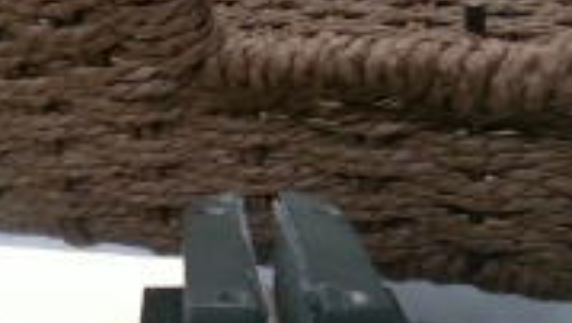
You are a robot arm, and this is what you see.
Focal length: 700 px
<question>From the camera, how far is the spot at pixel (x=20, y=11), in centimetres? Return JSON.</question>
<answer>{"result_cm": 13.1}</answer>
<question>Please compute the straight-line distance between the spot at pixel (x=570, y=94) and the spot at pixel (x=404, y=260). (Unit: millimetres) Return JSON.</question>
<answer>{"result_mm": 58}</answer>
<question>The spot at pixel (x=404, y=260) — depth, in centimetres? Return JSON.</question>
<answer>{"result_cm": 15.4}</answer>
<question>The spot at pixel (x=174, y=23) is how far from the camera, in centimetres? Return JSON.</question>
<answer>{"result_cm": 11.9}</answer>
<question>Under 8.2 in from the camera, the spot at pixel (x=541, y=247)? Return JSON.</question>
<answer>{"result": true}</answer>
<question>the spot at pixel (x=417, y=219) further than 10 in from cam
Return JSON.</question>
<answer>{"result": false}</answer>
